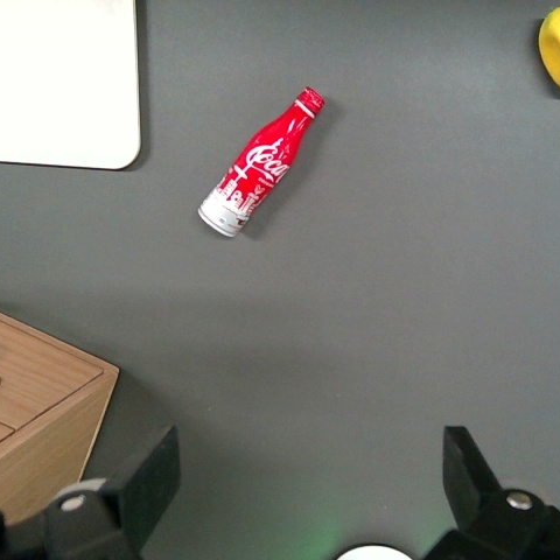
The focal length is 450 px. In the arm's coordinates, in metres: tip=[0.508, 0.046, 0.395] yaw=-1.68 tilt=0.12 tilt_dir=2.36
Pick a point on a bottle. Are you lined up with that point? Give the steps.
Bottle: pixel (258, 175)
Where the gripper would land: (352, 250)
Gap right in the image ~ -0.099 m
Gap up in the image ~ 0.092 m
Image right, in the arm's axes = (cos(yaw), sin(yaw)) = (cos(-1.68), sin(-1.68)) = (-0.109, -0.994)
Image up, in the arm's axes = (-sin(yaw), cos(yaw)) = (0.994, -0.109)
Move = gap right * image right + gap up * image up = -0.099 * (-0.109, -0.994) + 0.092 * (0.994, -0.109) = (0.102, 0.088) m
Target = tip + move = (0.508, 0.046) + (0.102, 0.088) = (0.610, 0.134) m
Distance to move = sqrt(0.102**2 + 0.088**2) = 0.135 m
Lined up (within 0.02 m)? 0.135 >= 0.02, so no
